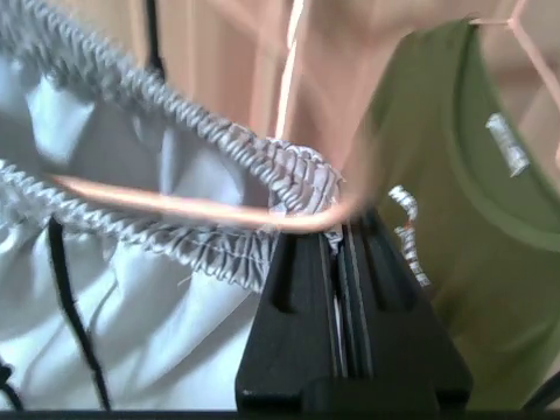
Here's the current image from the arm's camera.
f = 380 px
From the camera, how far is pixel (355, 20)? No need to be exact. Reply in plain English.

Pixel (355, 20) appears at a camera distance of 55cm.

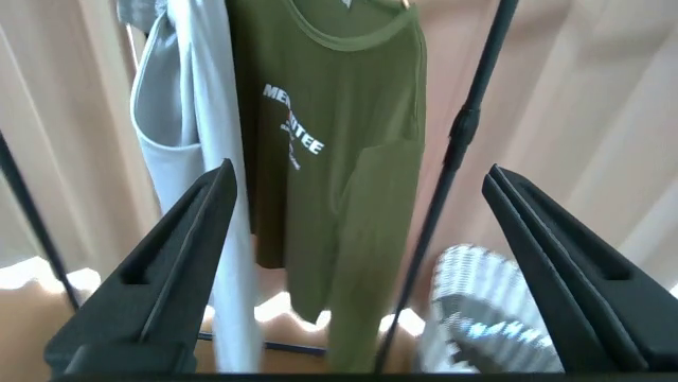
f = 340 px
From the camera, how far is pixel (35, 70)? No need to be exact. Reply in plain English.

Pixel (35, 70) appears at a camera distance of 63cm.

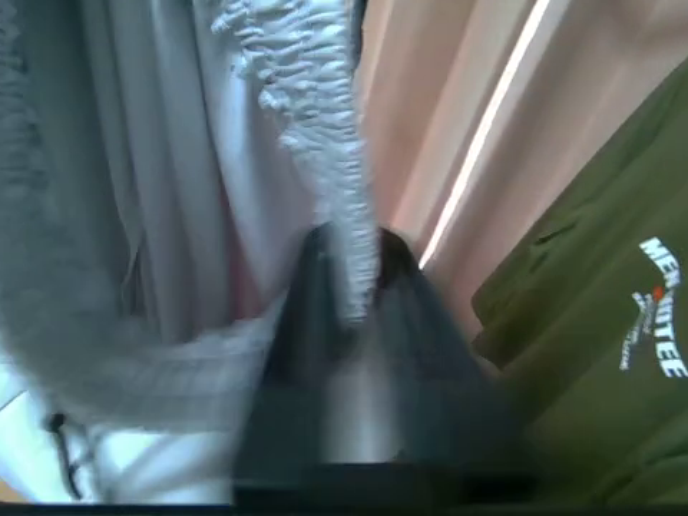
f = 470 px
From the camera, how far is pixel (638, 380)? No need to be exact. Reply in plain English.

Pixel (638, 380) appears at a camera distance of 33cm.

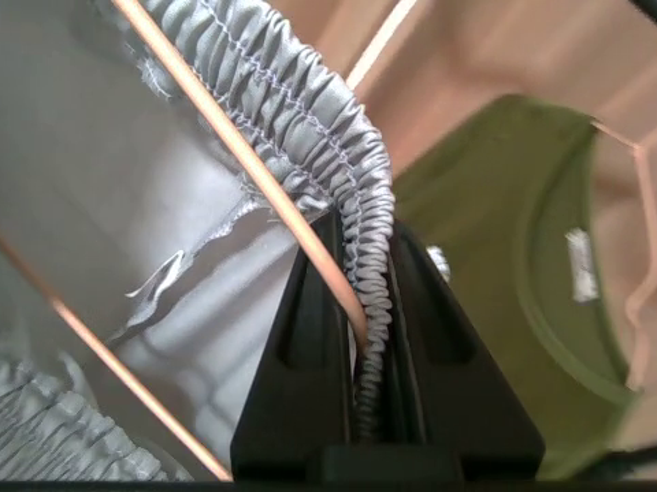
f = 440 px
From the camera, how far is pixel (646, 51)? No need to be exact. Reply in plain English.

Pixel (646, 51) appears at a camera distance of 46cm.

